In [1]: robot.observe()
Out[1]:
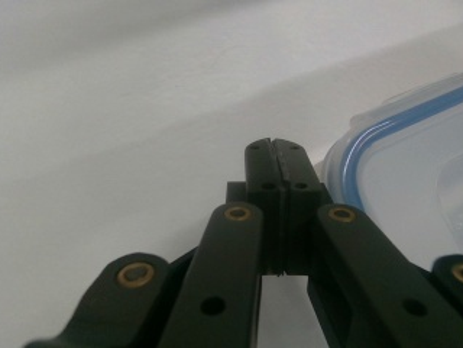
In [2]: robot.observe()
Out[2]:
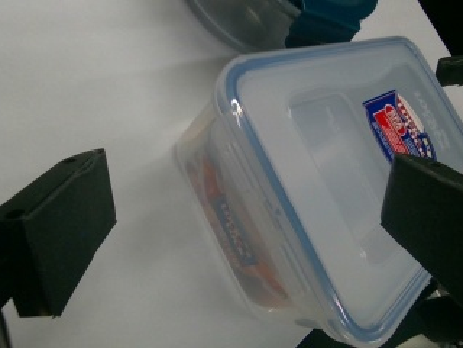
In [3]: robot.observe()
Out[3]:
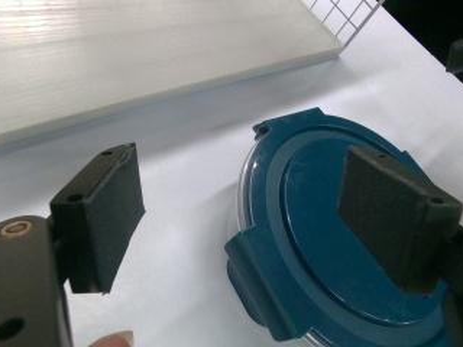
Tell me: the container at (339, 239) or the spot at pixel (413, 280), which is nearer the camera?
the spot at pixel (413, 280)

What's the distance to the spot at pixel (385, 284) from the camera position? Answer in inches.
around 6.3 in

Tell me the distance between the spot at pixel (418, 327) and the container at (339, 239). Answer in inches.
around 2.2 in

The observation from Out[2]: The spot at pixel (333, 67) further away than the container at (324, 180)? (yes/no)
yes

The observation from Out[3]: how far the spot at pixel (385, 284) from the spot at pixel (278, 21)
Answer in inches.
around 11.9 in

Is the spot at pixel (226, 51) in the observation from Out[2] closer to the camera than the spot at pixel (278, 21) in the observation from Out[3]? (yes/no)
yes

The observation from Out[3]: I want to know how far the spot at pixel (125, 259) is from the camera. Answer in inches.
around 7.2 in

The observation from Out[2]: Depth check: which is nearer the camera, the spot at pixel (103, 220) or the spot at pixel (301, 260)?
the spot at pixel (103, 220)

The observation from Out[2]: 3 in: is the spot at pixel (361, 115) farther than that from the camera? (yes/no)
yes

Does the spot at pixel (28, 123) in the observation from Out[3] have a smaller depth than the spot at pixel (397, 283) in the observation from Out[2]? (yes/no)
no

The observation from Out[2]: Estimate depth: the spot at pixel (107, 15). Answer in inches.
around 7.2 in

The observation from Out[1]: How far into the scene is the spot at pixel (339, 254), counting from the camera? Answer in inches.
around 2.5 in

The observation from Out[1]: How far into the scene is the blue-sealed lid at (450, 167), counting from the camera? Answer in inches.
around 7.1 in

